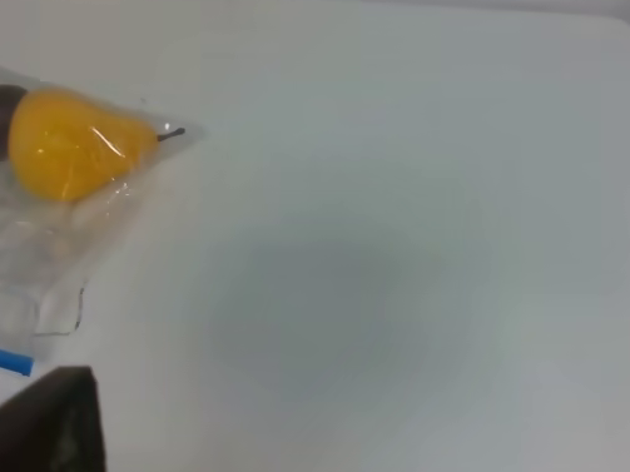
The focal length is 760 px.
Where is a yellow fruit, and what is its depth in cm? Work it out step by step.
Location: (69, 145)
Edge pixels: (58, 199), (96, 102)
Size in pixels = √((96 − 58)² + (199 − 102)²) = 104 px
Physical size ≈ 7.1 cm
Distance = focal length × physical size ÷ size in pixels = 760 × 7.1 ÷ 104 = 51.9 cm
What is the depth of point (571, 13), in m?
0.728
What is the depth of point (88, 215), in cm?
49.9
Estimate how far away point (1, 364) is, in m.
0.421
